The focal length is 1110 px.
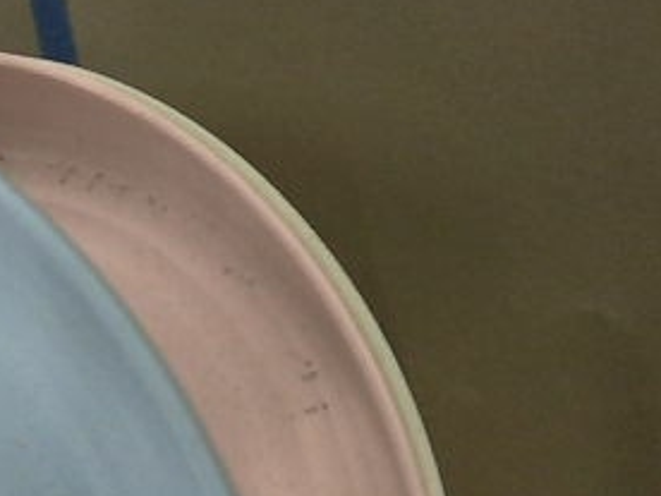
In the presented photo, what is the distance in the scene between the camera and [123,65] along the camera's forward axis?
25.5 cm

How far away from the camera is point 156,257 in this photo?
0.234 m

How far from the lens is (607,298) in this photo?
220 millimetres

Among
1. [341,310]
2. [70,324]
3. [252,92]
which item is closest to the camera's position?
[70,324]

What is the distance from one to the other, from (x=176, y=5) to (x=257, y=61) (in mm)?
24

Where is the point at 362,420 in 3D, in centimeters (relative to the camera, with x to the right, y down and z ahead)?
(0.6, 3.3, 21.4)

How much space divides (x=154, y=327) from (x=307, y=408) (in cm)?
3.8

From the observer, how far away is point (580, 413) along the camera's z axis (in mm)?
222

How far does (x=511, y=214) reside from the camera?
22.6cm

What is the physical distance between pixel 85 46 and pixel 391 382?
0.112m

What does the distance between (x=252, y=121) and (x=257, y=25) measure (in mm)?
21

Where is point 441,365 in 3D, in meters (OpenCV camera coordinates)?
(0.023, 0.024, 0.231)

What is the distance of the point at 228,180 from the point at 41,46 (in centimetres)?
7.8

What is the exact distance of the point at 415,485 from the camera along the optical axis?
0.682ft

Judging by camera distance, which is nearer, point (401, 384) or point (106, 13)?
point (401, 384)

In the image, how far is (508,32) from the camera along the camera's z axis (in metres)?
0.224

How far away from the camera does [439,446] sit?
0.232m

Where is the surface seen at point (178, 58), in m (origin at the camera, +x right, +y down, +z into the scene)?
(-0.035, -0.043, 0.250)

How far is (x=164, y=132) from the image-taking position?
0.217 metres

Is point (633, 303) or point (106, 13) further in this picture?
point (106, 13)

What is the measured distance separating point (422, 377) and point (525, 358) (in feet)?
0.070

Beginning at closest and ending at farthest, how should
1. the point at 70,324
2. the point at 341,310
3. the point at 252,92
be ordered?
the point at 70,324, the point at 341,310, the point at 252,92
